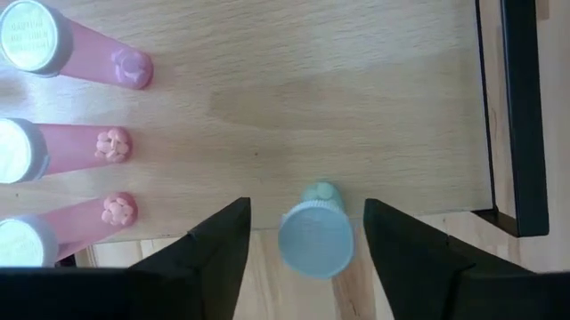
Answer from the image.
Operator: To aim at the white cap seen at 24,158, where should the TCP go, across and up or down? (Unit: centimeters)
Robot: left: 11.5 cm, up: 1.8 cm
Operator: Forward distance along the tool axis, fingertips to the white cap seen at 24,158? (Unit: centimeters)
Robot: around 1.0 cm
